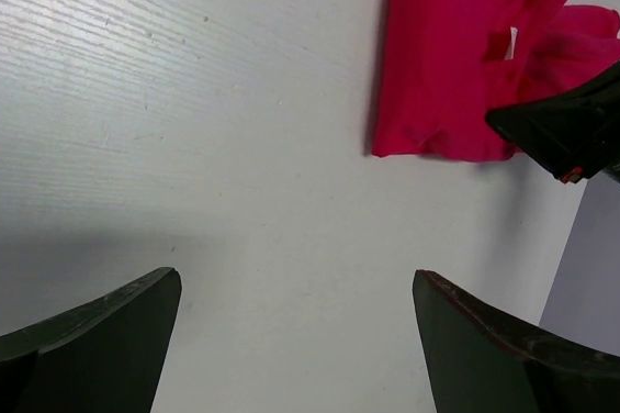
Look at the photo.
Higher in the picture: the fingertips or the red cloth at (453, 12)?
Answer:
The red cloth at (453, 12) is higher in the picture.
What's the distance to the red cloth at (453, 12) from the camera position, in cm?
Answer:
The camera is 31.1cm from the red cloth.
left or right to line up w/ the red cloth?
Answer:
My answer: right.
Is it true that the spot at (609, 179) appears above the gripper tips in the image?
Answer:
Yes.
